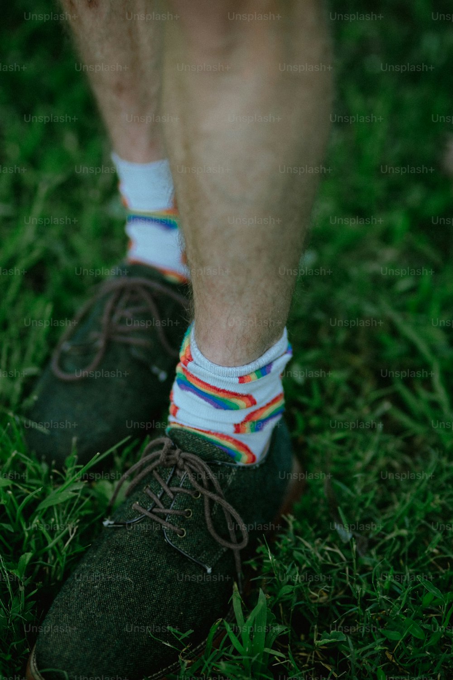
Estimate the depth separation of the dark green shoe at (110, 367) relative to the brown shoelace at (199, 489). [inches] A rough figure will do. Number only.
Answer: 5
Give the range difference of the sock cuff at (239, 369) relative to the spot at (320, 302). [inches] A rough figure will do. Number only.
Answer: -12
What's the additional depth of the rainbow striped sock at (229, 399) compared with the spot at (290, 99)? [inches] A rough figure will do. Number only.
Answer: 4
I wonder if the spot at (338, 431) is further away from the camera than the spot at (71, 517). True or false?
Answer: True
